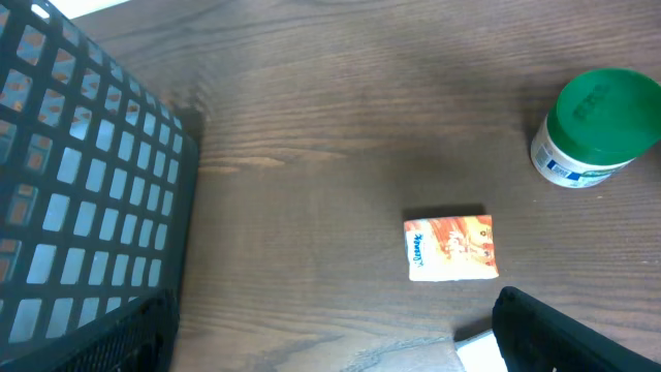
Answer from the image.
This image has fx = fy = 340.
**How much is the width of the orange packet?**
About 0.069 m

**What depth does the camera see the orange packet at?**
About 0.283 m

